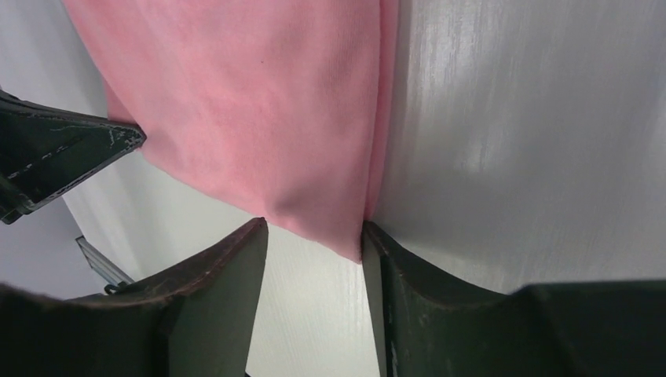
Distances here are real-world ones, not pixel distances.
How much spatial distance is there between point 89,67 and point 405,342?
0.311 m

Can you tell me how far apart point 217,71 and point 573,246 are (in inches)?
5.88

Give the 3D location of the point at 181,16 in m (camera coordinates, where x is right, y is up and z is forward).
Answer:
(-0.067, 0.077, 0.150)

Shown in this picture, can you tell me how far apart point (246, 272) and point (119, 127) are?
0.182 meters

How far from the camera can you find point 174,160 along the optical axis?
221mm

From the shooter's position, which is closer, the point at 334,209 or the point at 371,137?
the point at 371,137

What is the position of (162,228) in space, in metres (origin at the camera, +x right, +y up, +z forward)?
(-0.159, -0.040, 0.319)

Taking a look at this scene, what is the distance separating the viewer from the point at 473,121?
101 millimetres

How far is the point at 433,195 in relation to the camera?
0.121m

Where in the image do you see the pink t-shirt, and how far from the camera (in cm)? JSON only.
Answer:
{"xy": [259, 103], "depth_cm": 14.3}

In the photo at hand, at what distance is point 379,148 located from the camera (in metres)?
0.124

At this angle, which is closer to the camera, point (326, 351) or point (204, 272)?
point (204, 272)

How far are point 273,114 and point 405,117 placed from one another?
0.056 metres

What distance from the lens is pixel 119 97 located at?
0.745 feet

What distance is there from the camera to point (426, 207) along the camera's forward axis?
0.125 meters

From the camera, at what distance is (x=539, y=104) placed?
0.291 ft

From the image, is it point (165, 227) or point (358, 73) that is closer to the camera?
point (358, 73)

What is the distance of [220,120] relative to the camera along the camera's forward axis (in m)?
0.164
